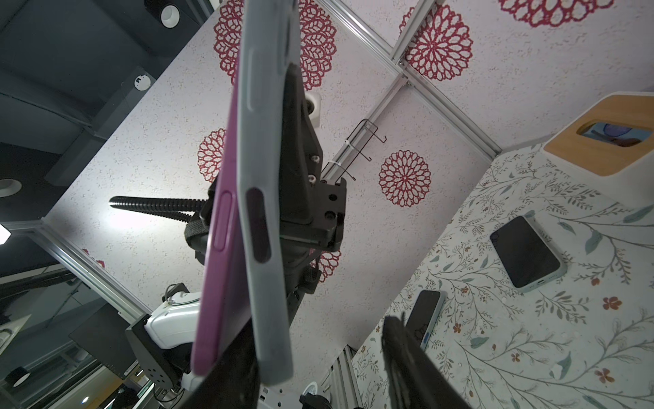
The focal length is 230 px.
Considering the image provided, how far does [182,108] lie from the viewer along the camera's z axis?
0.694 metres

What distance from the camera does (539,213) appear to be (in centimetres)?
43.3

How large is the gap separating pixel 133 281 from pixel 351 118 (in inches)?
32.02

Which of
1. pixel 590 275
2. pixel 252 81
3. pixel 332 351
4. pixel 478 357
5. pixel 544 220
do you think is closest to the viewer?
pixel 252 81

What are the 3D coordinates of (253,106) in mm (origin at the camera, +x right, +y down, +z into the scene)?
(-20, -25, 64)

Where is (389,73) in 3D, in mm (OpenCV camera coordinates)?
(209, -381, 737)

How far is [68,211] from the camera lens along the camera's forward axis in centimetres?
67.2

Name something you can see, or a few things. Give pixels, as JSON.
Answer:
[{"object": "wooden-topped box", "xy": [601, 141]}]

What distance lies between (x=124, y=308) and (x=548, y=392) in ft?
3.034

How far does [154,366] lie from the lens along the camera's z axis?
0.355 m

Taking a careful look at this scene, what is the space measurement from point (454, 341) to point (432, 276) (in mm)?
180

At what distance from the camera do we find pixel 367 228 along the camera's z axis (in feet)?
2.401

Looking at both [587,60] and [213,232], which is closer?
[213,232]

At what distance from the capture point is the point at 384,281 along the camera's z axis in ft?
2.403

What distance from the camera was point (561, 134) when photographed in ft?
1.397

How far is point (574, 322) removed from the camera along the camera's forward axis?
0.287 meters

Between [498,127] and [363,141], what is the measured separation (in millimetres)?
393

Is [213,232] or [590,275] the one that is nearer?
[213,232]
